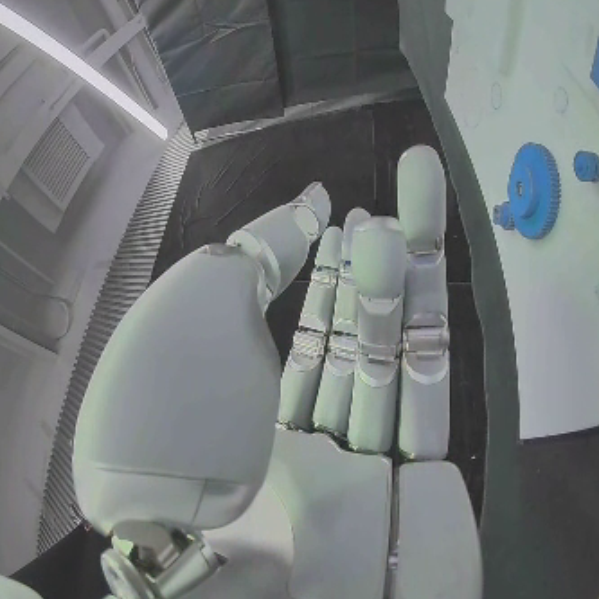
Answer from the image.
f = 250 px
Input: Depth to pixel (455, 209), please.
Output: 31.6 inches.
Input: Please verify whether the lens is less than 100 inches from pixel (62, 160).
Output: Yes.
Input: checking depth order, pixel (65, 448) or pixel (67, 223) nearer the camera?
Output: Pixel (65, 448).
